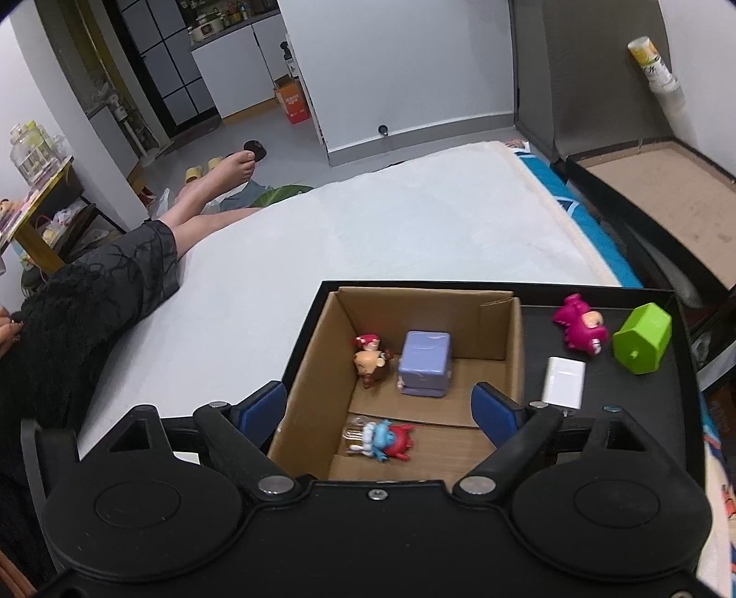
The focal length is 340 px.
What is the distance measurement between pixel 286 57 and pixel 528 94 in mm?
1131

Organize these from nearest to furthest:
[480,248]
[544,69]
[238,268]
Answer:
[480,248], [238,268], [544,69]

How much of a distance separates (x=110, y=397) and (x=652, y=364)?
2.311 feet

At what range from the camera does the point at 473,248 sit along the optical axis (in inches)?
15.99

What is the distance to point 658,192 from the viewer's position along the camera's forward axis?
42.6 centimetres

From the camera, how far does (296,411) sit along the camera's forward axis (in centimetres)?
23.1

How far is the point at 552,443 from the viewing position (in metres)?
0.078

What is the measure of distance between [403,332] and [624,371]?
22.7 centimetres

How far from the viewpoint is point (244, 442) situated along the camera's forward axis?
7.1 centimetres

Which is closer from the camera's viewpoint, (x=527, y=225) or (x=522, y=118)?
(x=527, y=225)

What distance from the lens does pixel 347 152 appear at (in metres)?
1.430

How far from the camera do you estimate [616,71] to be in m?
0.454

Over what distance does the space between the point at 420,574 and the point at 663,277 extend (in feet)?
1.638

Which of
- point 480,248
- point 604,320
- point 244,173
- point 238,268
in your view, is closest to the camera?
point 604,320

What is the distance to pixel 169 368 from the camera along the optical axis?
40.9cm

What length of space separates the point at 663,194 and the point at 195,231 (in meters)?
0.854

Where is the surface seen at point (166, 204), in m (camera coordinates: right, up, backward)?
(-0.829, 0.396, -1.128)

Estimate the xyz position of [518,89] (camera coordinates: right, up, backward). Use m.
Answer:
(0.643, 0.990, -1.253)

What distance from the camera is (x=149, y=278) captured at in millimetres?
482

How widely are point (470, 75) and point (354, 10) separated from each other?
568 millimetres

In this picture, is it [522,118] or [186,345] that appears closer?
[186,345]

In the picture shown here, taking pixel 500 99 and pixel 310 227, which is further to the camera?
pixel 500 99

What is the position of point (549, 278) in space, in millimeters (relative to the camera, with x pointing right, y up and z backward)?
(194, 31, -355)
